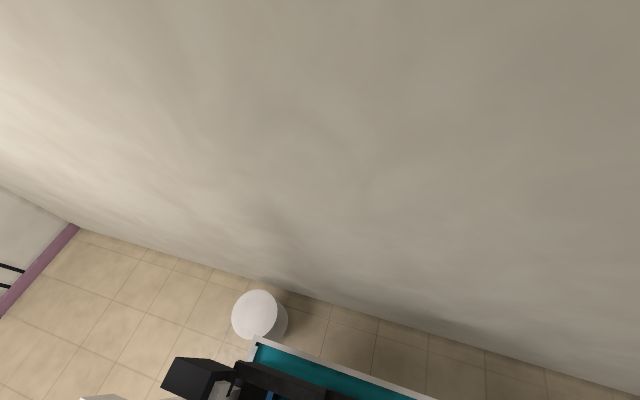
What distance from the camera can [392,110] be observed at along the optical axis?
0.542m

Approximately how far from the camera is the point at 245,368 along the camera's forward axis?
1084mm

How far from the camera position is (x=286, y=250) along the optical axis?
60.60 inches

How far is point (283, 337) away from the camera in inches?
92.71

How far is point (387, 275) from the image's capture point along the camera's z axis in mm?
1383

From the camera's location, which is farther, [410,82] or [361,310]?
[361,310]

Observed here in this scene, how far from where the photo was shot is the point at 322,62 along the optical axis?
500 millimetres

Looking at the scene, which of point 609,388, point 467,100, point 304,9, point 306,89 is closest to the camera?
point 304,9

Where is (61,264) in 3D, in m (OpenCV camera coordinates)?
(-3.009, 0.751, 2.949)

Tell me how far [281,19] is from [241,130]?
0.349 meters

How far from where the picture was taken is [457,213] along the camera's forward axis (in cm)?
76.5

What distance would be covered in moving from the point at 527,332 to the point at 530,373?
1011mm

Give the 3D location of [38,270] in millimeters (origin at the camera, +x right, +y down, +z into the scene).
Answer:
(-3201, 802, 2881)

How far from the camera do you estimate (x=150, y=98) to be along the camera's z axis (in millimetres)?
743

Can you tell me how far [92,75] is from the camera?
2.410ft

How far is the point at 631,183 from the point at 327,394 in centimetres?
137.5

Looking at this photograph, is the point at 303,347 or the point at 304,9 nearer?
the point at 304,9

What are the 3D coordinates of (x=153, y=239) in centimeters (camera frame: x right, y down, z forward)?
(-162.1, 38.5, 246.7)

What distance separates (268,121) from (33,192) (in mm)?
2957

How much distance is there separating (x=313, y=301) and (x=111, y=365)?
1.938 metres

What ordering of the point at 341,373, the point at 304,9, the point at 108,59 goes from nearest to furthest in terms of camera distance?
1. the point at 304,9
2. the point at 108,59
3. the point at 341,373

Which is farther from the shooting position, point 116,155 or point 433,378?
point 433,378

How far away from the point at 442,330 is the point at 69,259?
4.061 meters
